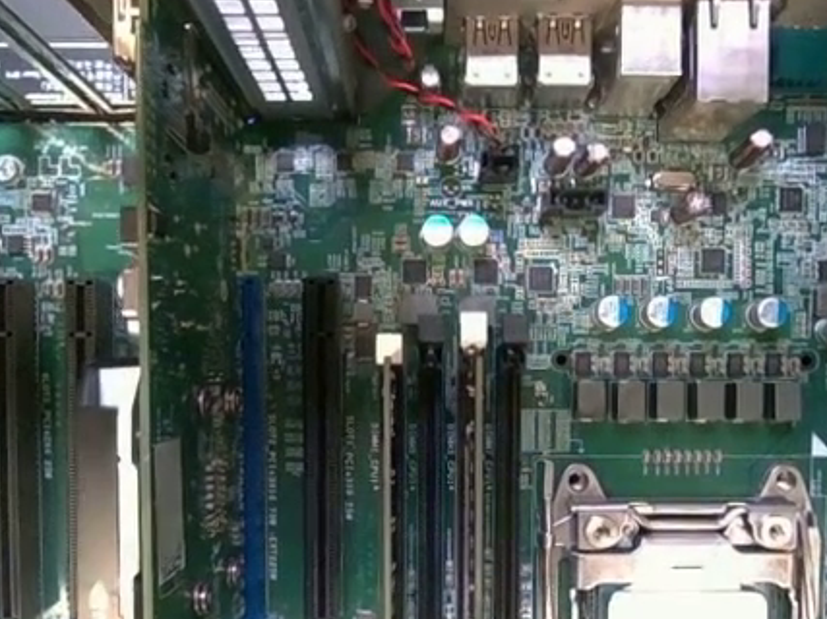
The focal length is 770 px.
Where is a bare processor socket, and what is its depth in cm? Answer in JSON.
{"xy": [686, 618], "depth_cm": 19.9}
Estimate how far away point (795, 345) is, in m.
0.203
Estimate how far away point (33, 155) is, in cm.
20.1
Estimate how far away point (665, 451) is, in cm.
20.3
